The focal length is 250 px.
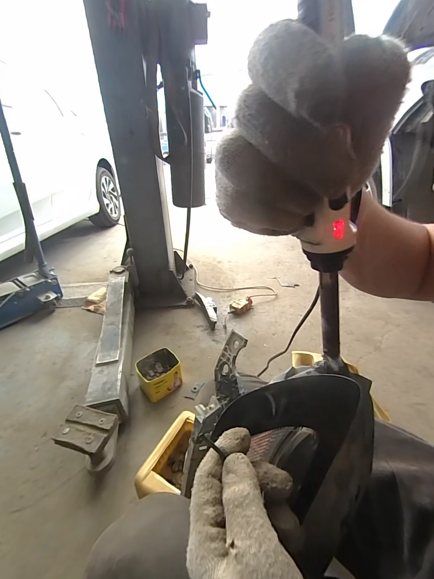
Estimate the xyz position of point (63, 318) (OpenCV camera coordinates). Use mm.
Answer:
(-788, 145, 1286)

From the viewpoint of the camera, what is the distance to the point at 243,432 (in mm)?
222

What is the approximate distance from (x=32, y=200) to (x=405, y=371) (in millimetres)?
2795

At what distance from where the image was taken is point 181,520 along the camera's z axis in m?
0.235

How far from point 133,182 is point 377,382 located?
1.320m

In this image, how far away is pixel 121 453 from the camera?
2.305 feet

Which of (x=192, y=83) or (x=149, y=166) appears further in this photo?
(x=149, y=166)

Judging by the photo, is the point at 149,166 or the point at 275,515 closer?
the point at 275,515

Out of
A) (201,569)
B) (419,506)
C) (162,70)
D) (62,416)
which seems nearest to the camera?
(201,569)

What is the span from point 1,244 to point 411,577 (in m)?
1.755

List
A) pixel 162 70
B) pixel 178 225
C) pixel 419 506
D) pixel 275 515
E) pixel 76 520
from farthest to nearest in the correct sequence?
pixel 178 225 → pixel 162 70 → pixel 76 520 → pixel 419 506 → pixel 275 515

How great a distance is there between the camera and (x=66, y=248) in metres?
2.324

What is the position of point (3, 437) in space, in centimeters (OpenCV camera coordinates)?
(-62.3, 42.8, 74.3)

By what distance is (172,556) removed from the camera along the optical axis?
0.212 metres

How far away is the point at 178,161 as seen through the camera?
1.144m

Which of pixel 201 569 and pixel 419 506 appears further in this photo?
pixel 419 506

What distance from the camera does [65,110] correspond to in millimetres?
2086

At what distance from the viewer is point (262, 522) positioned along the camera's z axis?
16.9cm

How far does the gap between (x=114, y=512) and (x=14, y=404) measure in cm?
51.6

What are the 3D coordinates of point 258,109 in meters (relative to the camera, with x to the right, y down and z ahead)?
(0.017, -0.076, 0.103)

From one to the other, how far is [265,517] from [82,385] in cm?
92.8

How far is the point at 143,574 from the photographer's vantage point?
20.2 centimetres

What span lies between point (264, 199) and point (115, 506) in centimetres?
78.7
